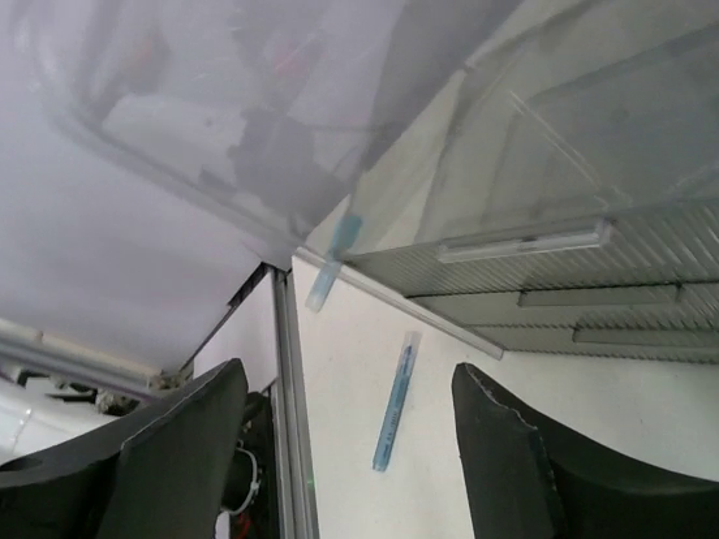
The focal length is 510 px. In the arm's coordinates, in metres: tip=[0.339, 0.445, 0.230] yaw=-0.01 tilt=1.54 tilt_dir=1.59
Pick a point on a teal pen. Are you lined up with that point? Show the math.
Teal pen: at (412, 339)
Spot straight below the gripper: (639, 515)
Error right in the picture ≈ -0.145 m
Error up in the picture ≈ 0.179 m
Picture right, in the arm's axes = (cos(yaw), sin(yaw)) = (cos(-0.01), sin(-0.01)) = (1.000, -0.010)
Picture up, in the arm's axes = (-sin(yaw), cos(yaw)) = (0.010, 1.000)
Move = error right × picture right + error up × picture up = -0.145 × (1.000, -0.010) + 0.179 × (0.010, 1.000) = (-0.143, 0.180) m
Goal = tip + move = (0.339, 0.445) + (-0.143, 0.180) = (0.196, 0.625) m
Length of the move = √((-0.143)² + 0.180²) = 0.230 m
Lined up (within 0.02 m)? 0.230 ≥ 0.02, so no
